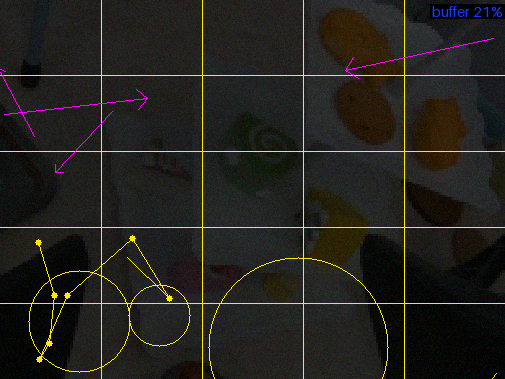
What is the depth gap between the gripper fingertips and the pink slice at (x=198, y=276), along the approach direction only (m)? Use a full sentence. Only counting the approach direction, the pink slice at (x=198, y=276) is forward of the fingertip plane by 0.135m.
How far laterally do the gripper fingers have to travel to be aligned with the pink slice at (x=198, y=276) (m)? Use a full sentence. The left/right displacement of the pink slice at (x=198, y=276) relative to the tool tip is 0.024m to the left.
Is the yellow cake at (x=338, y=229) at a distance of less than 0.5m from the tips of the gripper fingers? yep
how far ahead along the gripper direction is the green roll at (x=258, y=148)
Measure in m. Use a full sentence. Along the gripper's pointing direction, the green roll at (x=258, y=148) lies ahead of the fingertips by 0.173m.
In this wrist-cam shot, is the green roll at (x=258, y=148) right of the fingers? yep
